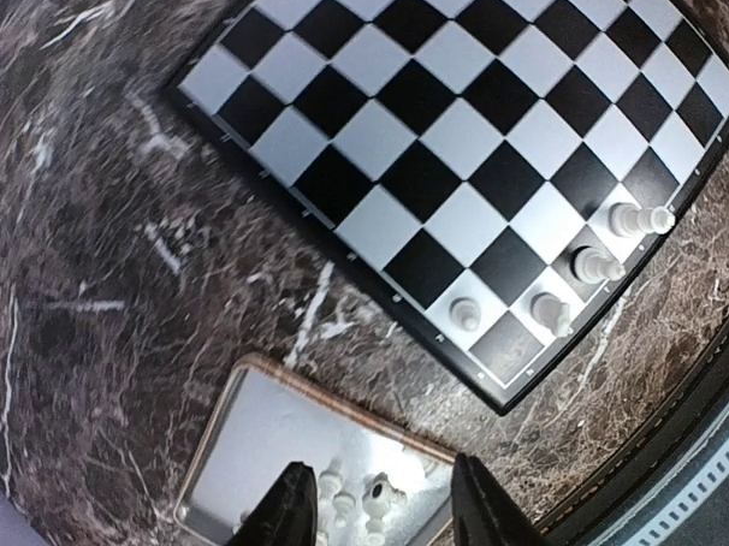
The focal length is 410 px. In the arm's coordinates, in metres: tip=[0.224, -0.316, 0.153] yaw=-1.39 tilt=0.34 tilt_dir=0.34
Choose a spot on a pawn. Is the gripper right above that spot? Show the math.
Pawn: pixel (629, 220)
Spot straight below the gripper: (396, 333)
Offset right in the picture ≈ 0.124 m
Offset up in the picture ≈ 0.064 m
Picture right, in the arm's axes = (cos(yaw), sin(yaw)) = (cos(-1.39), sin(-1.39)) = (0.180, -0.984)
Picture up, in the arm's axes = (-sin(yaw), cos(yaw)) = (0.984, 0.180)
Move = offset right * picture right + offset up * picture up = 0.124 * (0.180, -0.984) + 0.064 * (0.984, 0.180) = (0.085, -0.110) m
Goal = tip + move = (0.224, -0.316) + (0.085, -0.110) = (0.309, -0.426) m
Distance to move = sqrt(0.085^2 + (-0.110)^2) = 0.139 m
Lined up (within 0.02 m)? 0.139 >= 0.02, so no
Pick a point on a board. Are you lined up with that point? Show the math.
Board: pixel (452, 122)
Spot straight below the gripper: (396, 333)
Offset right in the picture ≈ 0.032 m
Offset up in the picture ≈ 0.114 m
Picture right, in the arm's axes = (cos(yaw), sin(yaw)) = (cos(-1.39), sin(-1.39)) = (0.180, -0.984)
Picture up, in the arm's axes = (-sin(yaw), cos(yaw)) = (0.984, 0.180)
Move = offset right * picture right + offset up * picture up = 0.032 * (0.180, -0.984) + 0.114 * (0.984, 0.180) = (0.118, -0.011) m
Goal = tip + move = (0.224, -0.316) + (0.118, -0.011) = (0.342, -0.327) m
Distance to move = sqrt(0.118^2 + (-0.011)^2) = 0.119 m
Lined up (within 0.02 m)? 0.119 >= 0.02, so no
